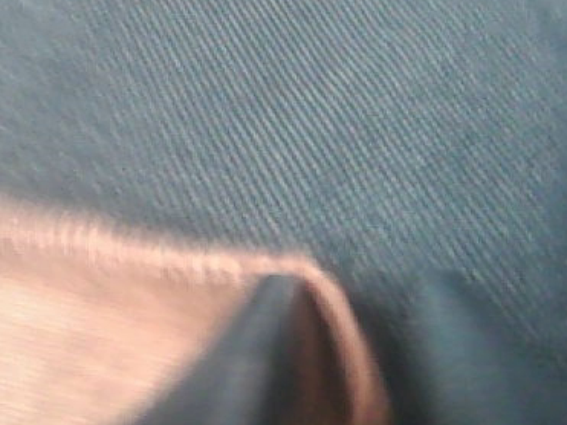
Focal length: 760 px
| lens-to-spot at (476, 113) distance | 0.129 meters |
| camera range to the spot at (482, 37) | 0.135 meters |
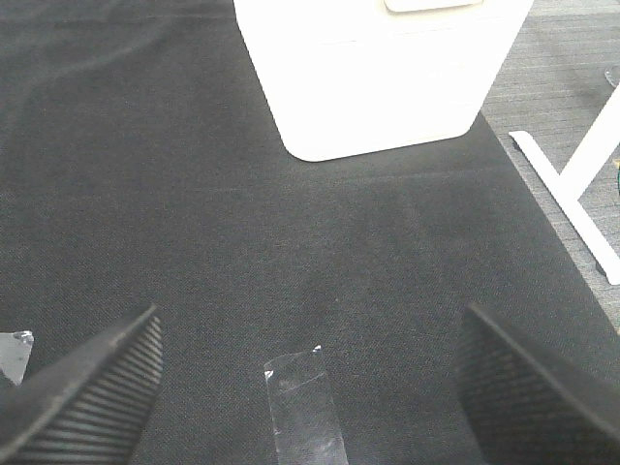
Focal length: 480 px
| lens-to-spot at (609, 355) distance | 0.380 meters |
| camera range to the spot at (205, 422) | 0.335 meters |
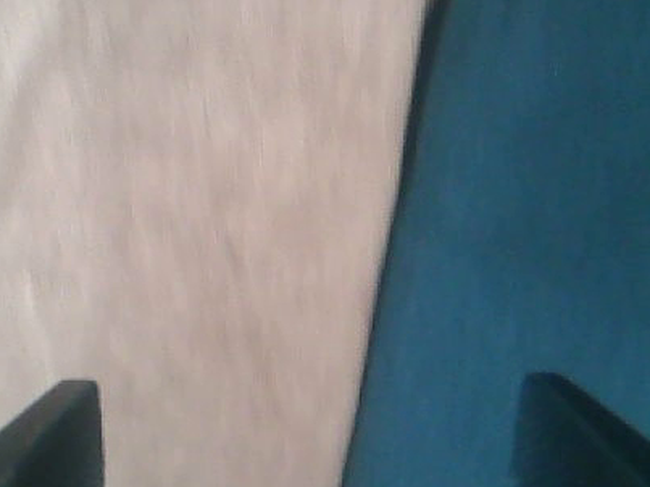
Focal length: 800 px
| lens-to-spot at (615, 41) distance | 0.219 meters |
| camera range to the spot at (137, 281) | 0.275 meters |
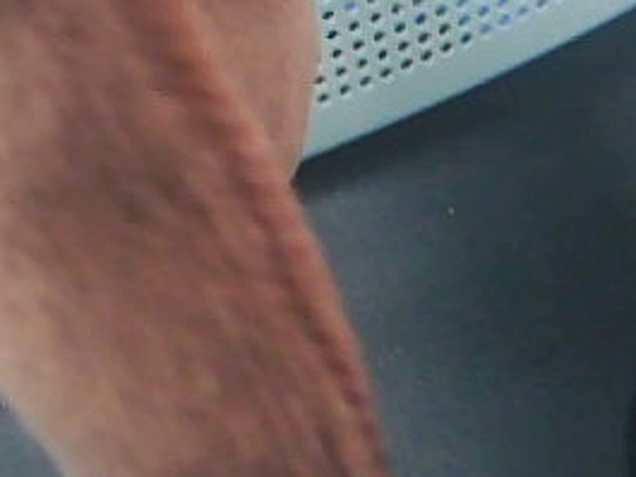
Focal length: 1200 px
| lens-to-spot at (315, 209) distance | 0.434 meters |
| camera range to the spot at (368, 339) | 0.395 meters |
